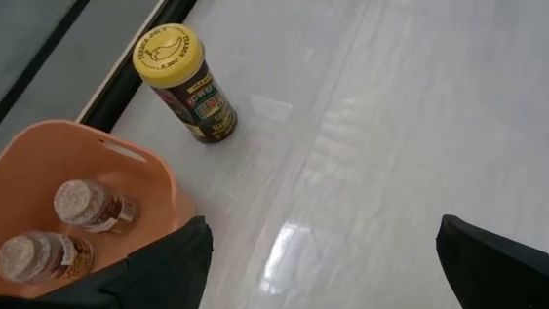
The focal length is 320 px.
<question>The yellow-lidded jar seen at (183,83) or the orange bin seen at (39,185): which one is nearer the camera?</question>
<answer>The yellow-lidded jar.</answer>
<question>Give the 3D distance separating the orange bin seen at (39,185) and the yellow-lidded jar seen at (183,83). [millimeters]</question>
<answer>About 159 millimeters.</answer>
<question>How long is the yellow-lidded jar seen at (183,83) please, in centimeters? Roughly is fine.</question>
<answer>About 11 centimeters.</answer>
